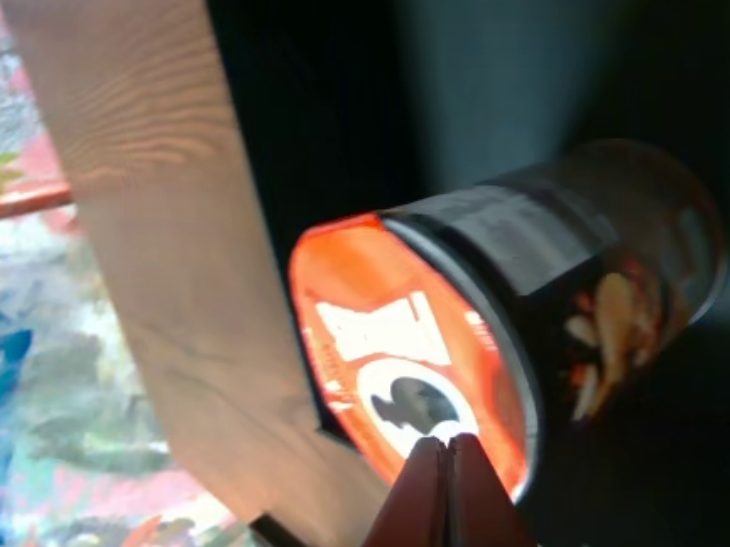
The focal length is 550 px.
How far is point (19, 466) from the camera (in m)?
0.948
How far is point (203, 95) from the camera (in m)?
0.366
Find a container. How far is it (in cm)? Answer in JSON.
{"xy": [495, 299], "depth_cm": 9.8}
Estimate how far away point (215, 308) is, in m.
0.490
